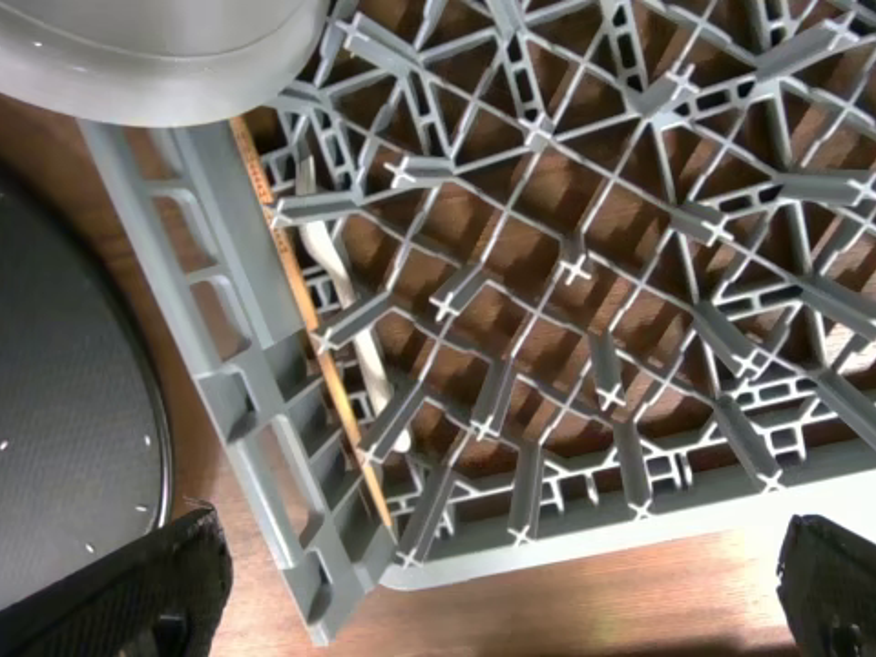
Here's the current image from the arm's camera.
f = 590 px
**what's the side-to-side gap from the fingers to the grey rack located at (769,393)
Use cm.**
Right 13.6 centimetres

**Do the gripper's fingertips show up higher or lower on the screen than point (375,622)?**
Higher

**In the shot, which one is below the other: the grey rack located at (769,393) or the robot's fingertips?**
The robot's fingertips

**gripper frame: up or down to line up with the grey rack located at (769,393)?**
Down

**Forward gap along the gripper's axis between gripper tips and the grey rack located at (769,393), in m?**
About 0.196 metres

